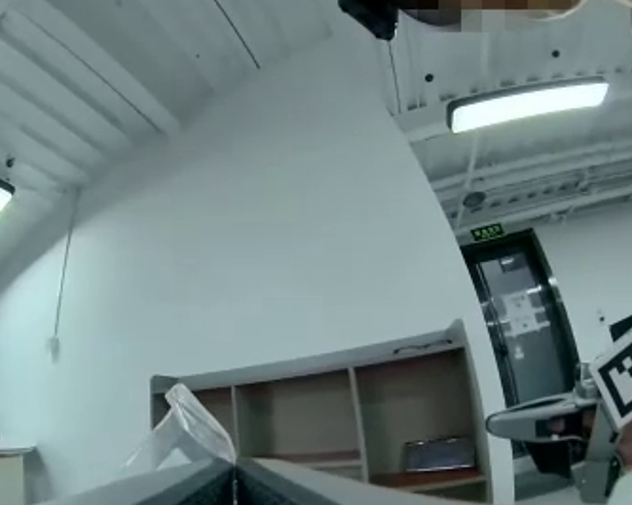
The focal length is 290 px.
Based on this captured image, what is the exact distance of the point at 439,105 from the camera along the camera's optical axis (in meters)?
2.016

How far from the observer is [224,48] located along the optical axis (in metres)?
1.409

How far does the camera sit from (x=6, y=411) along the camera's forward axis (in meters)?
1.078

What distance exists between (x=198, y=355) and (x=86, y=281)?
99.1cm

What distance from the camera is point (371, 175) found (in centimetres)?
100.3

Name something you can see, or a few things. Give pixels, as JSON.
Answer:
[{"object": "small clear plastic packet", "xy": [188, 426]}]

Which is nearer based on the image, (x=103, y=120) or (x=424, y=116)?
(x=103, y=120)

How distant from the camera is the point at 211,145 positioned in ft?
4.464

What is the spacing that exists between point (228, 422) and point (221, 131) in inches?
52.19

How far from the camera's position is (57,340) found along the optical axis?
1166mm

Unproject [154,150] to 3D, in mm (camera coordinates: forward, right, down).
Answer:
(1540, -925, -657)

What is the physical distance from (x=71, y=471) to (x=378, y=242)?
1.727 meters

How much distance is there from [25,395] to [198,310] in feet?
5.225

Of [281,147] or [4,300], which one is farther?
[4,300]

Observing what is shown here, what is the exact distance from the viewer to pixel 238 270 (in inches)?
39.15

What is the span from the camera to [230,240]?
1066 mm

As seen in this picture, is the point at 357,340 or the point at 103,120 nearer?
the point at 357,340

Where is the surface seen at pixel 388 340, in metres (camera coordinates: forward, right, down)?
(0.763, 0.200, 0.229)
